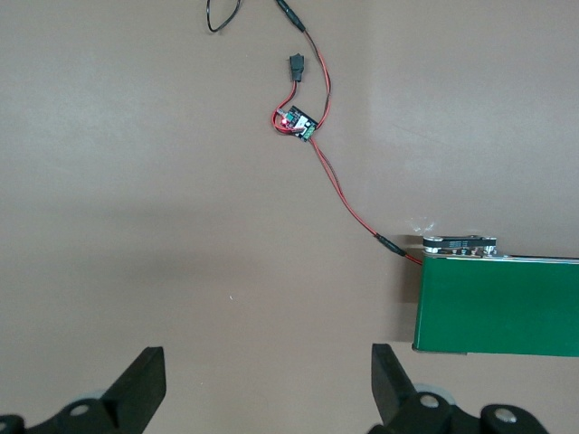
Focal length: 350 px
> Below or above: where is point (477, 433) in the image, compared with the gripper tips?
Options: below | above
below
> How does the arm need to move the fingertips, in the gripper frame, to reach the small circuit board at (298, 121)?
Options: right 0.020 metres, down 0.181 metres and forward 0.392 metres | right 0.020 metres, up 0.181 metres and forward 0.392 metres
right 0.020 metres, up 0.181 metres and forward 0.392 metres
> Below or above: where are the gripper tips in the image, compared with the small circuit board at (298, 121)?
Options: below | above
below
